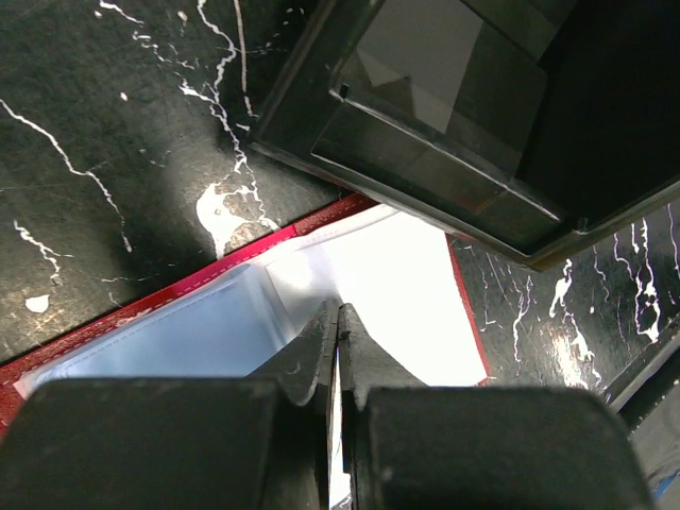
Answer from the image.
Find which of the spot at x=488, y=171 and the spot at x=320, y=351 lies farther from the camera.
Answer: The spot at x=488, y=171.
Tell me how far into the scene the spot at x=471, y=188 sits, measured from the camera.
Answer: Approx. 125 millimeters.
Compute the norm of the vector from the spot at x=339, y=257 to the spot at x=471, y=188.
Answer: Approx. 52 millimeters.
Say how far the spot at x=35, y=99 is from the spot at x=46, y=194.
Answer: Approx. 25 millimeters.
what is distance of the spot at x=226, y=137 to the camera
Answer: Approx. 132 millimeters.
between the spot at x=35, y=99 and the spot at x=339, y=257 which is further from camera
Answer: The spot at x=339, y=257.
